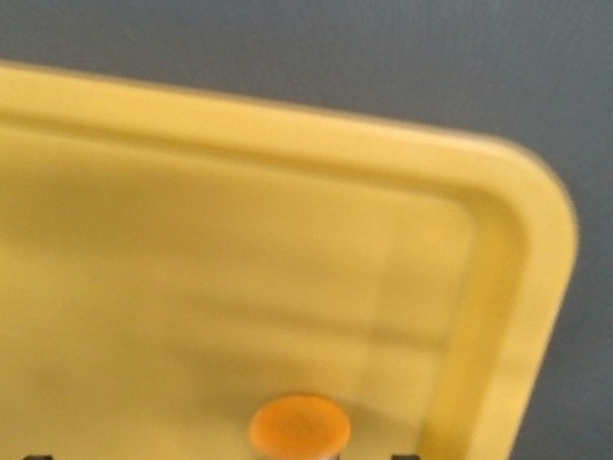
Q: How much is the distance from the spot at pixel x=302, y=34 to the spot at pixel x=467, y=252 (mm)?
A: around 97 mm
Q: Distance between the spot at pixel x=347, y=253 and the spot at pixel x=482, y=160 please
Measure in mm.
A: around 59 mm
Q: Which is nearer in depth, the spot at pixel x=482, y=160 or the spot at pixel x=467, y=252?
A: the spot at pixel x=482, y=160
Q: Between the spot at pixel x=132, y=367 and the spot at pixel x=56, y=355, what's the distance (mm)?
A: around 33 mm
